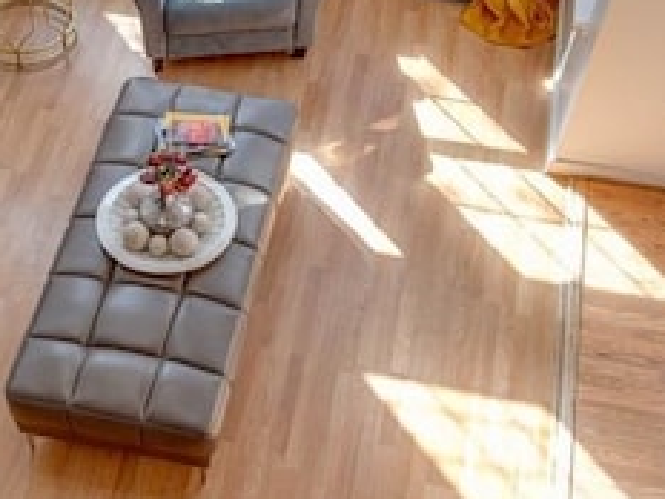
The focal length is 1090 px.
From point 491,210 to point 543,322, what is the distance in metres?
0.57

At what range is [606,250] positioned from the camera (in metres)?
4.50

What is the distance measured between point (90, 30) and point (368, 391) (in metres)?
2.34

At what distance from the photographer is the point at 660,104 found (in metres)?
4.41

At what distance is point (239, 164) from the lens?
4095 millimetres

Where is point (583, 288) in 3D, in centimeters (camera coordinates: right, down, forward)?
(94, 15, 436)

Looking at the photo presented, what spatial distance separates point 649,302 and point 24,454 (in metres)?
2.40

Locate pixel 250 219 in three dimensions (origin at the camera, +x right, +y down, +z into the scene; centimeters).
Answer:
(-30, -11, 394)

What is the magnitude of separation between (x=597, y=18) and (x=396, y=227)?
1.08 meters

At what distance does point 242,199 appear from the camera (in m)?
4.00

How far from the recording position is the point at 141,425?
339 centimetres

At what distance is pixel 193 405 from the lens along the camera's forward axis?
3402 millimetres

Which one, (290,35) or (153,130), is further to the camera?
(290,35)

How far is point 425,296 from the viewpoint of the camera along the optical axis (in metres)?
4.28

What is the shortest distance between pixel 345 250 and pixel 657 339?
1.20m

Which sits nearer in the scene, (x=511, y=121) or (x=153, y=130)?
(x=153, y=130)

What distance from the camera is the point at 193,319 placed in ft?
11.8

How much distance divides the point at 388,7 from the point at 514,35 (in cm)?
61

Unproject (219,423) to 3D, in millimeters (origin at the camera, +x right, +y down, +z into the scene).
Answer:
(-365, 555, 3457)

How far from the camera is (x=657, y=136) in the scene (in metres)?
4.53
